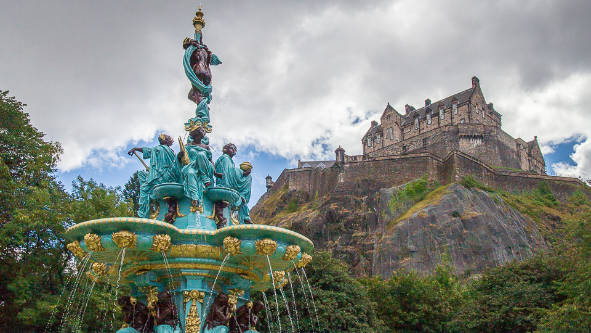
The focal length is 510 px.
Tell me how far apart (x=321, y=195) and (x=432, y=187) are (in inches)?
535

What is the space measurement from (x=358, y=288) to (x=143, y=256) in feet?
57.6

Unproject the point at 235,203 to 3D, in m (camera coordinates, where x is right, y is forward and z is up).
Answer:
(-1.11, 9.54, -0.68)

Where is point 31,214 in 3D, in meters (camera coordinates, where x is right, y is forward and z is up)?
(-9.30, 18.08, -1.68)

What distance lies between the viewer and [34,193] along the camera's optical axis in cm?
1889

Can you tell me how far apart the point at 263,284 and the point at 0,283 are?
545 inches

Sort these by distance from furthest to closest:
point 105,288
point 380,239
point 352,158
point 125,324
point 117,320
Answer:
point 352,158 → point 380,239 → point 117,320 → point 105,288 → point 125,324

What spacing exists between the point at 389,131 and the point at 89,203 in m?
59.6

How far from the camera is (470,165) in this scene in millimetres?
56469

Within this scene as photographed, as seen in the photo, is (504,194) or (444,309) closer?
(444,309)

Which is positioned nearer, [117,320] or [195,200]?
[195,200]

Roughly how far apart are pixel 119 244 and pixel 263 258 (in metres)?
2.23

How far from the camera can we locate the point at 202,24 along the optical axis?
11.3 m

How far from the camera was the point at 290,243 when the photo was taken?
8.27m

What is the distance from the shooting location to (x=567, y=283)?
22266 mm

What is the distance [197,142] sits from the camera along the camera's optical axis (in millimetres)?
9812

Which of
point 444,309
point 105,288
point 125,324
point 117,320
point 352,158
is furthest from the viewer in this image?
point 352,158

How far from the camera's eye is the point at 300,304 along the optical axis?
22312 mm

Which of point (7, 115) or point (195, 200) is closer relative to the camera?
point (195, 200)

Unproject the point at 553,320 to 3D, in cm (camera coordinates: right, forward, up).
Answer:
(936, 1867, -560)

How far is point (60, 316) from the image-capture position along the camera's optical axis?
1927 centimetres

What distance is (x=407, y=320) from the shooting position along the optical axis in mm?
27656

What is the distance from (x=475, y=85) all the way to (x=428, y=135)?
10.6 meters
